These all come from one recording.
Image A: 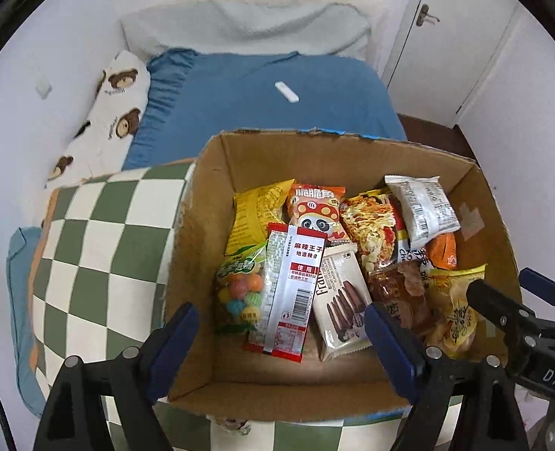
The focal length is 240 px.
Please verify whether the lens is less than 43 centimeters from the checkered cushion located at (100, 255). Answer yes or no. yes
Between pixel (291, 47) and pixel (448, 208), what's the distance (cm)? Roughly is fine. about 129 centimeters
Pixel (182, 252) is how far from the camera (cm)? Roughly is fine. about 17 centimeters
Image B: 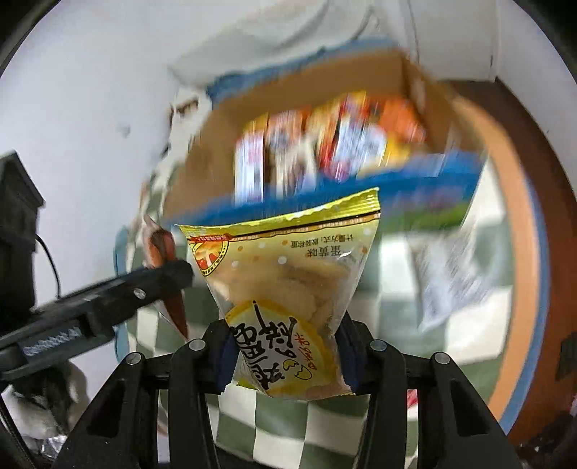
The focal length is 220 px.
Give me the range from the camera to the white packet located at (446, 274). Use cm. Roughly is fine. about 17 centimeters
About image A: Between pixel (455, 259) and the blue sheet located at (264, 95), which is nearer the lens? pixel (455, 259)
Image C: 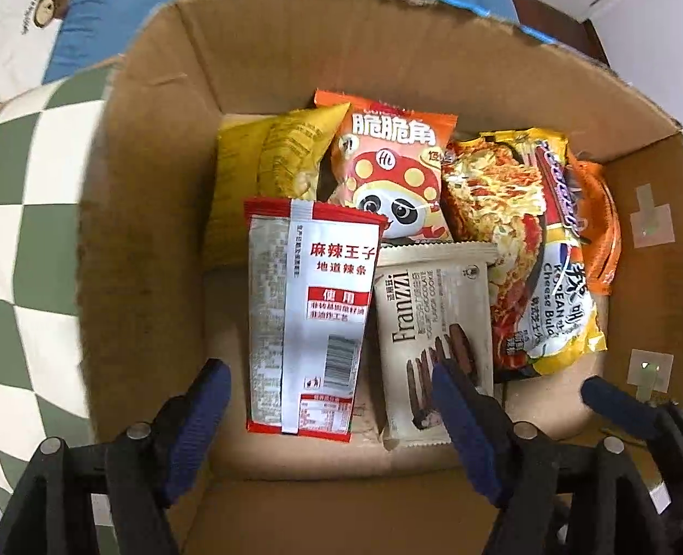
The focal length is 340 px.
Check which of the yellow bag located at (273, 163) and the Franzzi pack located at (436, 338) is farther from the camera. the Franzzi pack
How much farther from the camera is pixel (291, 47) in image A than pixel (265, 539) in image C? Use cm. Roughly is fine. 91 centimeters
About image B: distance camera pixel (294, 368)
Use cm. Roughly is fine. about 9 centimeters
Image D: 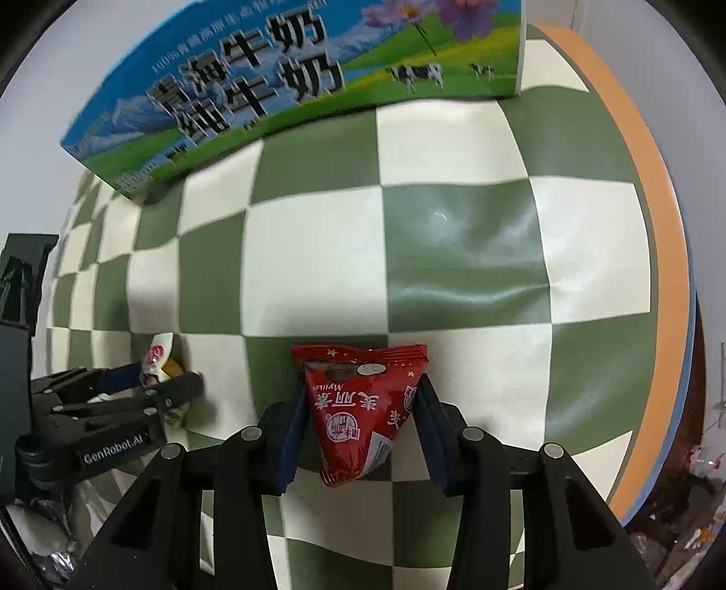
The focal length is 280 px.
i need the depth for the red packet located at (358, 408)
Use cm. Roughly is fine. about 10 centimeters
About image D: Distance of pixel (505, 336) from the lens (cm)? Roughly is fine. about 11 centimeters
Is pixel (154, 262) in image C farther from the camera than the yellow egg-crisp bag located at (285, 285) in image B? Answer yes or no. yes
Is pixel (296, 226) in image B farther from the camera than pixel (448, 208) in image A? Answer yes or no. no
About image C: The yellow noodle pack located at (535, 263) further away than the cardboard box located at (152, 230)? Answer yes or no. yes
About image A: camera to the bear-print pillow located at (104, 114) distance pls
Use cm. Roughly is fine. about 74 centimeters
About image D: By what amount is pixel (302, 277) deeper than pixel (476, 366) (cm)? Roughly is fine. about 2 centimeters
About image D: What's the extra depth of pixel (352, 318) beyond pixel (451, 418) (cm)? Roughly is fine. about 5 centimeters
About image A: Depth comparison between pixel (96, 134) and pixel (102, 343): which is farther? pixel (96, 134)
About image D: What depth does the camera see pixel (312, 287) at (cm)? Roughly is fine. about 13 centimeters
